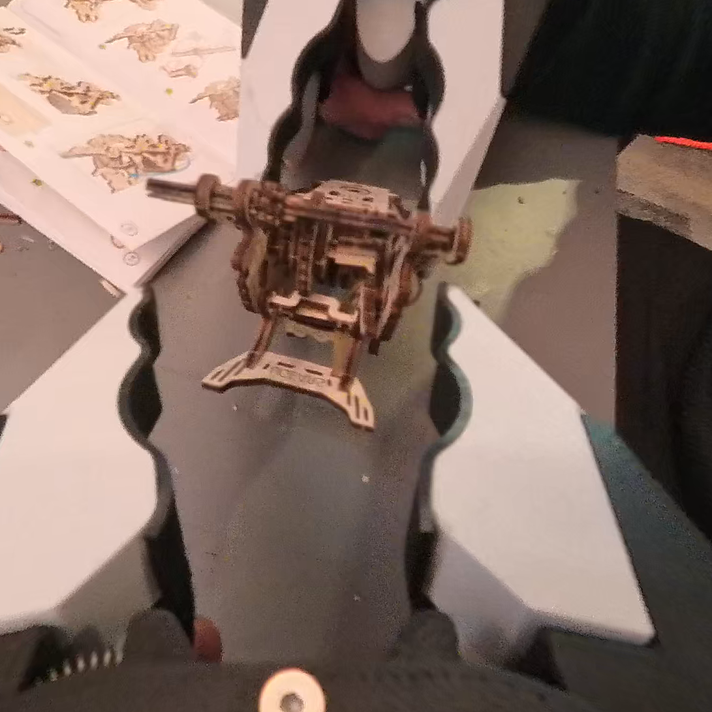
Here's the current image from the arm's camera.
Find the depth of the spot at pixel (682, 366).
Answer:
29 cm
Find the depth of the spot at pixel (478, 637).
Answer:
7 cm
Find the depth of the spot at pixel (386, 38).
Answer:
21 cm
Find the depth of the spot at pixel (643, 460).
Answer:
26 cm
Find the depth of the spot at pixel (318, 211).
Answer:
15 cm
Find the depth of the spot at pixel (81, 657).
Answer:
6 cm
